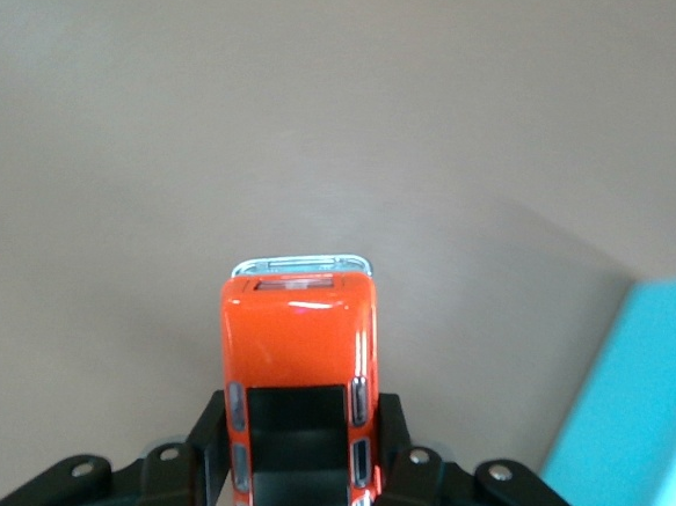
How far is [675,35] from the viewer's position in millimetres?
320

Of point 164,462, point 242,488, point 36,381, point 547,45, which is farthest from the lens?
point 547,45

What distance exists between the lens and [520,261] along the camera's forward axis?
303 mm

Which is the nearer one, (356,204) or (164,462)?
(164,462)

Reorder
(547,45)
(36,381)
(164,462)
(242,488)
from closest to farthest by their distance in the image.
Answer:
(164,462) → (242,488) → (36,381) → (547,45)

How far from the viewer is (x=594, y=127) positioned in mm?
312

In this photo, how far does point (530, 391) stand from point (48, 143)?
0.363m

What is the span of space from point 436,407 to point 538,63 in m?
0.249

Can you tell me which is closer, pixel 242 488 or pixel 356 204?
pixel 242 488

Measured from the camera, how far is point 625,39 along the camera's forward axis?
31.8cm

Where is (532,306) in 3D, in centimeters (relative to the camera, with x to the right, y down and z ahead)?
(13.1, 3.6, 30.1)

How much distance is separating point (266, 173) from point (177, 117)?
71mm

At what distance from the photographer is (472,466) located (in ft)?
0.953

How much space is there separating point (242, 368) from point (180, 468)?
0.030m

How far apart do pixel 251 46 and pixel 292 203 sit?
114 millimetres

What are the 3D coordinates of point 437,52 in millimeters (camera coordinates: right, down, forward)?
(70, -141, 313)

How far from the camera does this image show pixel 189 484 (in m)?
0.105

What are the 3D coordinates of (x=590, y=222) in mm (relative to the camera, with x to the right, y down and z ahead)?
(174, -21, 307)

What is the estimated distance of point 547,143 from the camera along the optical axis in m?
0.311

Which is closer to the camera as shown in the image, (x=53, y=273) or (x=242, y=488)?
(x=242, y=488)

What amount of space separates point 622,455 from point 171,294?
0.903 feet

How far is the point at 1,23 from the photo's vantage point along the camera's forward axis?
12.03 inches

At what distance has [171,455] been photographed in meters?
0.116
